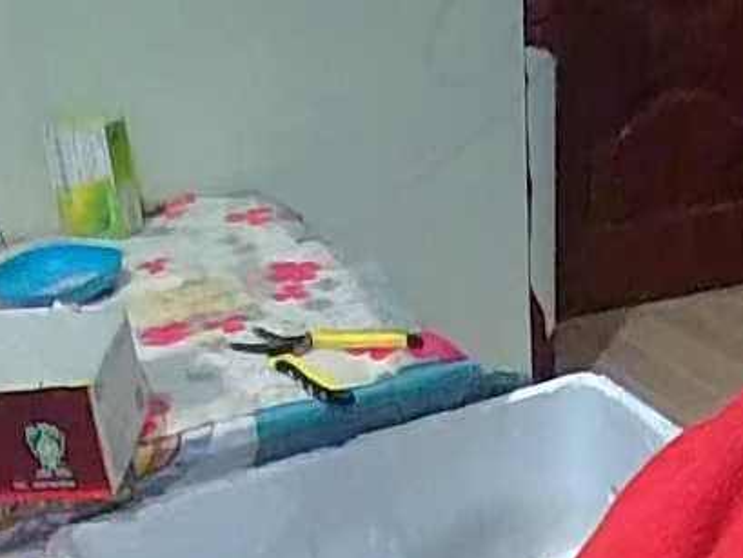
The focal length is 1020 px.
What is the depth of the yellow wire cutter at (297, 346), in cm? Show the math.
Edges: (229, 344), (422, 346)
Physical size across the line of sight ≈ 17.0 cm
Size in pixels = √((422 − 229)² + (346 − 344)²) = 193 px
Depth = focal length × physical size ÷ size in pixels = 1020 × 17.0 ÷ 193 = 89.8 cm
